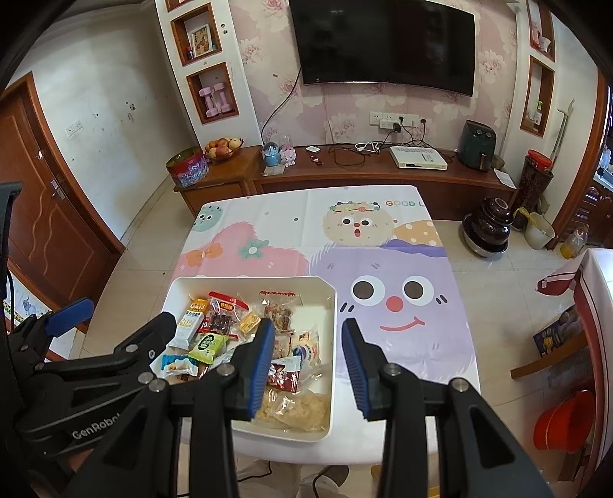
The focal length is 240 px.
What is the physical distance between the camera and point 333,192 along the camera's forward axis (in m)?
0.631

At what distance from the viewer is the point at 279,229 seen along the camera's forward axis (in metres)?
0.567

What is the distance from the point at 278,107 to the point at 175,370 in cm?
152.8

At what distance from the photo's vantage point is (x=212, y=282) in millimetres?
405

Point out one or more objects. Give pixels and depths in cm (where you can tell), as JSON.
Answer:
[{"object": "red bucket", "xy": [563, 421]}, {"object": "white tray", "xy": [253, 283], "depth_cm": 39.2}, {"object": "cartoon cloth", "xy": [383, 268], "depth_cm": 45.6}, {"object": "dark jar", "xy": [489, 230], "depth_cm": 105.0}, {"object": "green packet", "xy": [207, 347], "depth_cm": 34.8}]

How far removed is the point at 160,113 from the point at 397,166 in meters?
2.629

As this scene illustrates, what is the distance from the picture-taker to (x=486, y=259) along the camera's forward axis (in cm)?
115.9

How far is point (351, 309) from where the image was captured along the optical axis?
41.5 centimetres

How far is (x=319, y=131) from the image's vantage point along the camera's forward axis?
1400 millimetres

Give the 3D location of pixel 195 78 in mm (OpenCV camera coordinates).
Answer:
(-726, -1200, 1030)

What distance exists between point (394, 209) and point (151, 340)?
57.7 cm

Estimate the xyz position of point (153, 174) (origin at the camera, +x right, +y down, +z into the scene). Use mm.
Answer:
(-1708, -992, 2055)

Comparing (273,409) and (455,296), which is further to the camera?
(455,296)

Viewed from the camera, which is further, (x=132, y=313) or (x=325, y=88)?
(x=132, y=313)

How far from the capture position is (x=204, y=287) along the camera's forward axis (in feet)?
1.374

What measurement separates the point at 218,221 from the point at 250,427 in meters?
0.536

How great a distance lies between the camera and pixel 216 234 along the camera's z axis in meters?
0.595

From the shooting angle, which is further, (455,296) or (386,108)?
(386,108)
